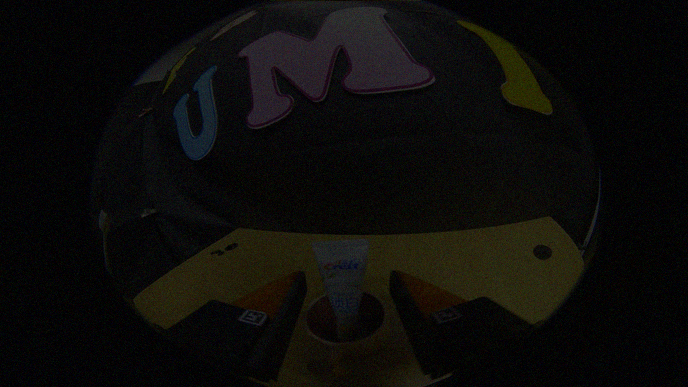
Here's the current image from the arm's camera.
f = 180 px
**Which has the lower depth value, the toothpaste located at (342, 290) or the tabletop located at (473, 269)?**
The toothpaste.

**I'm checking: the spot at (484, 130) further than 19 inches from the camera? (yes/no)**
No.

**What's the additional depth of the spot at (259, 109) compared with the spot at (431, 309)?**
7.8 inches.

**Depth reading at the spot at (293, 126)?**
11.2 inches.

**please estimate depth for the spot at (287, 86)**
9.4 inches.

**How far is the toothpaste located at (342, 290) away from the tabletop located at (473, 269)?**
9.8 inches.

